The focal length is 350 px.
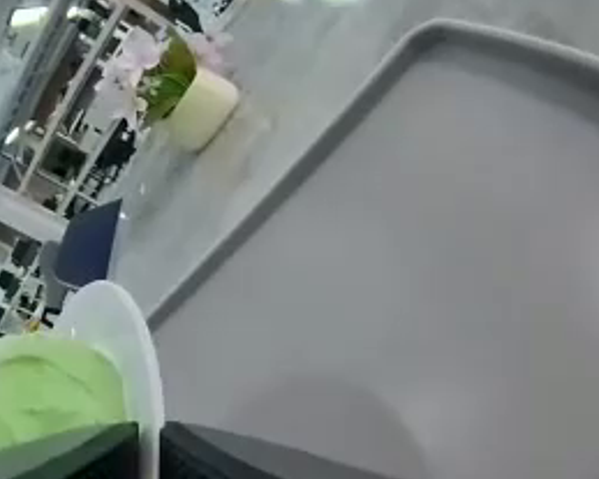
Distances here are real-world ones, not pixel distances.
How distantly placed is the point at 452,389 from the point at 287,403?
0.311 feet

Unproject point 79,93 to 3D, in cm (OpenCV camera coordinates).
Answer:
(-165.7, -122.8, 231.7)

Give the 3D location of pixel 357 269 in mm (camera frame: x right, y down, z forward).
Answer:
(35, 18, 224)

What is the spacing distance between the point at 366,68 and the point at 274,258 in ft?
0.667

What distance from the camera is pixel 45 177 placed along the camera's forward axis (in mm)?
2762

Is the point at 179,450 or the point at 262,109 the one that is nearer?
the point at 179,450

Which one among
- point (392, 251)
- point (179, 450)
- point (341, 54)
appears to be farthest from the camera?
point (341, 54)

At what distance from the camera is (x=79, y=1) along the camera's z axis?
193.4cm

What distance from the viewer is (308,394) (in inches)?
7.91

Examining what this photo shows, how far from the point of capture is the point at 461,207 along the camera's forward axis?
0.645 feet

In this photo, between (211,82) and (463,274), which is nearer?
(463,274)

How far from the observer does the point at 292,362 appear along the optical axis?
220mm

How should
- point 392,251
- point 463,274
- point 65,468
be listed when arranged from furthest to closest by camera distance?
point 392,251, point 463,274, point 65,468

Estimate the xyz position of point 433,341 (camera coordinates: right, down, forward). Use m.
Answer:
(0.066, 0.047, 0.174)

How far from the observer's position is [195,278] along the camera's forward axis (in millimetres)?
323

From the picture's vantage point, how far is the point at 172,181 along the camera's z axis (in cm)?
59.0

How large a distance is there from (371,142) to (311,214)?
68 millimetres

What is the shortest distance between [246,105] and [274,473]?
0.501m

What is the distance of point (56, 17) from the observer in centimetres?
190.9

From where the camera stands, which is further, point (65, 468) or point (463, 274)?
point (463, 274)

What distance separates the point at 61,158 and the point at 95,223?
8.686ft

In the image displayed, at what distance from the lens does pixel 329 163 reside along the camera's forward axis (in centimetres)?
28.7

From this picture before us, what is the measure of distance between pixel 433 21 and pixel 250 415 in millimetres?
299
